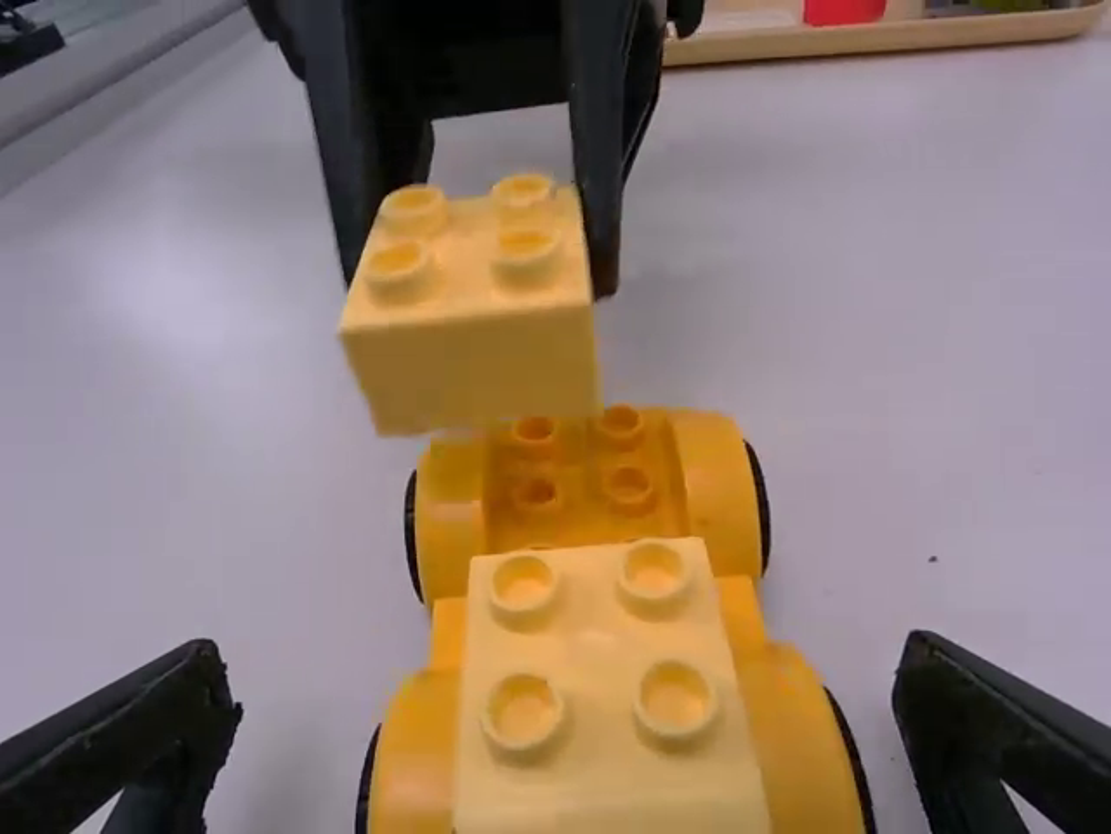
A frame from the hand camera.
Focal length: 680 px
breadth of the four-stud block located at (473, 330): 3 centimeters.
